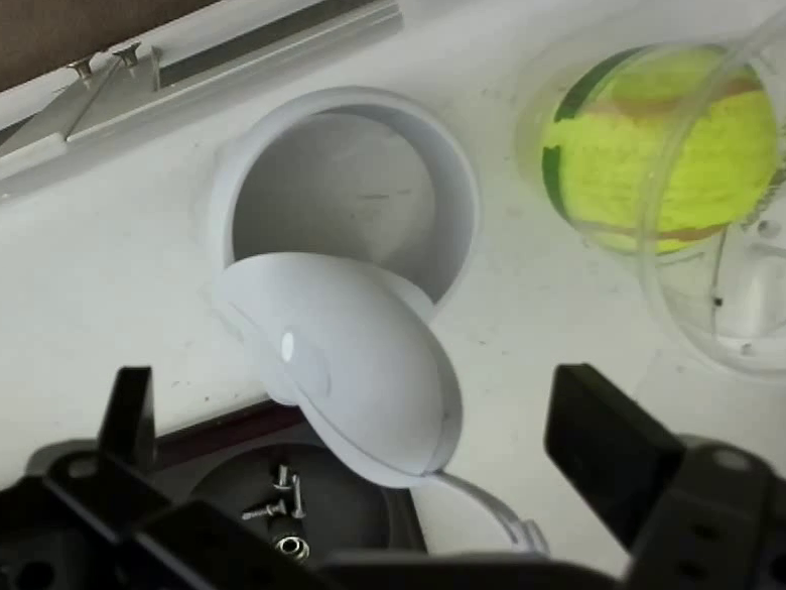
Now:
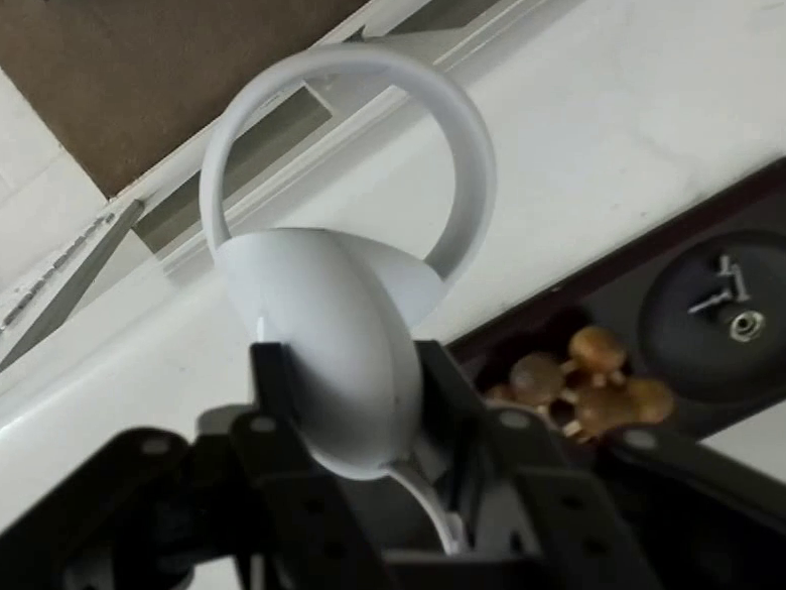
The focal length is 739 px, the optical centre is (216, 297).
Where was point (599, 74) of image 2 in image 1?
[173, 227]
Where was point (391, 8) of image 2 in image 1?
[200, 31]
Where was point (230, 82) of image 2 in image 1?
[29, 55]
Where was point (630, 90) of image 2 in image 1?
[207, 255]
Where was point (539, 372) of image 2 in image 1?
hidden
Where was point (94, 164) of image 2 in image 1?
out of view
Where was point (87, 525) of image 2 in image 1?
on the gripper
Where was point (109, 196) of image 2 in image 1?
out of view
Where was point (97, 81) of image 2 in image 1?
out of view
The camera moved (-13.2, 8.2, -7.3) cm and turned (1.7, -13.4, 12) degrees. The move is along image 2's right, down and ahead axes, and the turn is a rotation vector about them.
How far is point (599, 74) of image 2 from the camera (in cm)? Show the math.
Same point in image 1: (173, 227)
Lens distortion: small
Without the rotation = (173, 227) rotated by (-1.7, 13.4, -12) degrees = (334, 241)
Parallax in x = 334 - 599 = -265 px
Pixels from centre = 334 - 216 = 118 px
Depth = (focal length * move right - pixels from centre * move ahead) / parallax = (739 * (-13.2) - 118 * (-7.3)) / (-265) = (-9754.8 - (-861.4)) / (-265) = -8893.4 / (-265) = 33.6 cm
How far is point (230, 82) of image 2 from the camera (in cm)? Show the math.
Same point in image 1: (29, 55)
Lens distortion: small
Without the rotation = (29, 55) rotated by (-1.7, 13.4, -12) degrees = (164, 112)
Parallax in x = 164 - 230 = -66 px
Pixels from centre = 164 - 216 = -52 px
Depth = (focal length * move right - pixels from centre * move ahead) / parallax = (739 * (-13.2) - (-52) * (-7.3)) / (-66) = (-9754.8 - 379.6) / (-66) = -10134.4 / (-66) = 153.6 cm
